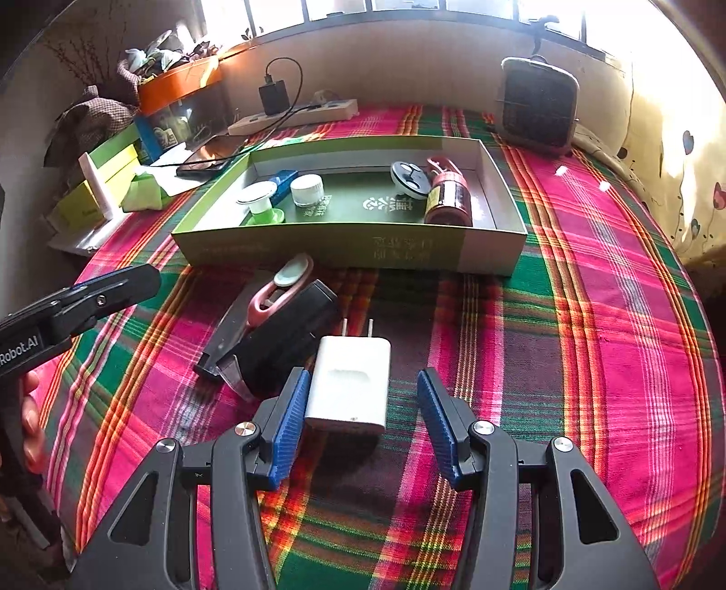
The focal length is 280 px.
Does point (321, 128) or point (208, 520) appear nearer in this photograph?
point (208, 520)

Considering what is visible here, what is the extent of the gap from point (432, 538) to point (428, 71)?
0.633 meters

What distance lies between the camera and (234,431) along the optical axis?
2.89 inches

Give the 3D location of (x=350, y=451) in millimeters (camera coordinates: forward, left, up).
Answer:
(110, 5, -64)

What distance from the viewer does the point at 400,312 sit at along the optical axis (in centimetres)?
15.2

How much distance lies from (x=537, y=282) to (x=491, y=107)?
467mm

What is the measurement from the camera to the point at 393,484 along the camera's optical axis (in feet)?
0.324

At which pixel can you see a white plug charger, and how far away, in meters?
(351, 385), 0.108 meters

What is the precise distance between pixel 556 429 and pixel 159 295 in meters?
0.282

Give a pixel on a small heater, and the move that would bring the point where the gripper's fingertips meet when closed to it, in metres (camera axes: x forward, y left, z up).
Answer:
(537, 104), offset (0.106, -0.228, 0.296)

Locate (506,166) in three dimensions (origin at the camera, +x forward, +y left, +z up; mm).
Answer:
(257, -164, 155)

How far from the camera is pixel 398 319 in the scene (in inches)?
5.89

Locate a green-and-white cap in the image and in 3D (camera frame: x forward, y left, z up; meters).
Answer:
(262,206), at (0.194, 0.075, 0.074)

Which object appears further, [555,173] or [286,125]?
[286,125]

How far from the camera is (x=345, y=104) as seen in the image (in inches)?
15.54

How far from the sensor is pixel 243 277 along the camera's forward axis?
0.185 metres

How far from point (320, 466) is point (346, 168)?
0.857ft

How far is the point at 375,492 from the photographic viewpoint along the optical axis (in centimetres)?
9.8

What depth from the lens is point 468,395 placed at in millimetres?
120

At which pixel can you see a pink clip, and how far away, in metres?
(277, 290), 0.147 metres

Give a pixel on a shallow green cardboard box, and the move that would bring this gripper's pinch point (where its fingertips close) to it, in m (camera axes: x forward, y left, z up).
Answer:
(317,247), offset (0.036, 0.027, 0.071)

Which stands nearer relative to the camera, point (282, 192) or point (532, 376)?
point (532, 376)

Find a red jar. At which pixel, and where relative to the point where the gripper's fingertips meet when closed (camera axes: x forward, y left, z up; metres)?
(448, 200), offset (0.030, -0.054, 0.101)
